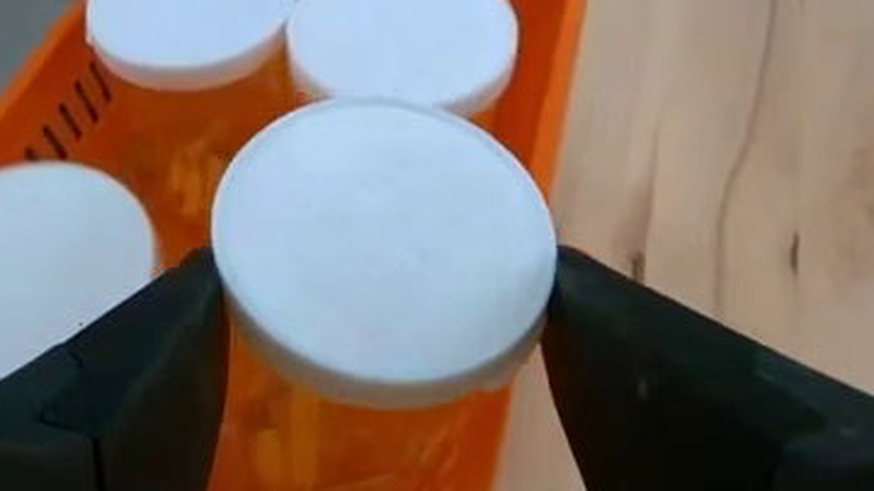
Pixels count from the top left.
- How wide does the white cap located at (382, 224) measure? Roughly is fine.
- 4 centimetres
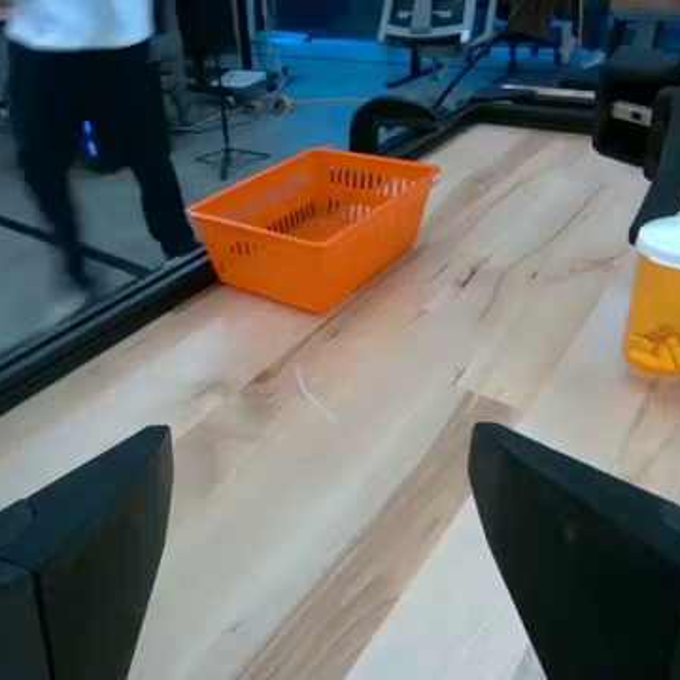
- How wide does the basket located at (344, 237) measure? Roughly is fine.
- 17 centimetres
